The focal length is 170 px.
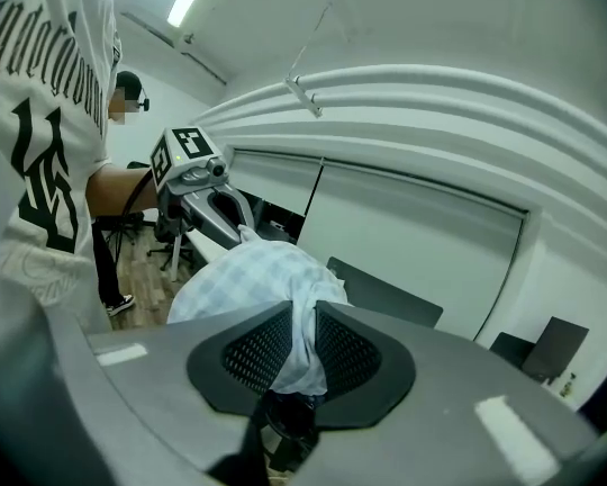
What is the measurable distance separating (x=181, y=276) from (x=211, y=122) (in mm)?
2160

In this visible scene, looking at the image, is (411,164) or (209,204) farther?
(411,164)

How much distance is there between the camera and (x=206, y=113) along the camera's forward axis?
65.16 inches

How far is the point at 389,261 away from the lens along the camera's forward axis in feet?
4.052

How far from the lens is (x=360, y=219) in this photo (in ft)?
4.465

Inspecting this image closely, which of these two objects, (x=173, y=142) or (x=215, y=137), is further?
(x=215, y=137)

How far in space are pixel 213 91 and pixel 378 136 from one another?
3407 millimetres

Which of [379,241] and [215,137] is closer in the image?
[379,241]

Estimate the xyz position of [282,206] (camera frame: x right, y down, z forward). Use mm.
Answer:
(-230, -399, 1829)

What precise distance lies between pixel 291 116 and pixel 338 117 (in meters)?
0.574

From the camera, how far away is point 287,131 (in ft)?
5.038

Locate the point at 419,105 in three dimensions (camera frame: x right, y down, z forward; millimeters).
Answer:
(606, -696, 602)

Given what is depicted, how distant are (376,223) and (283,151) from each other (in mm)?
1301

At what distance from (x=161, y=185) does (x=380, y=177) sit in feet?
4.690

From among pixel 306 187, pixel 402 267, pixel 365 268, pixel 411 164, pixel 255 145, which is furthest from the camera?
pixel 255 145

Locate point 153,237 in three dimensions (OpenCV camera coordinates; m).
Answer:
(-2.324, -0.017, 2.162)

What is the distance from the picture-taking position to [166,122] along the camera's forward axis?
6.622 ft

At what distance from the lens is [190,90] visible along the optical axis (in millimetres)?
2036

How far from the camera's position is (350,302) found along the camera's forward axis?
111.9 cm

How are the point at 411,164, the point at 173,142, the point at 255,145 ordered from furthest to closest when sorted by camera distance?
the point at 255,145 > the point at 411,164 > the point at 173,142

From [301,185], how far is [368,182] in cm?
68.5

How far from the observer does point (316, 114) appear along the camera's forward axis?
1.065 meters

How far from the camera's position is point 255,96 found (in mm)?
1056
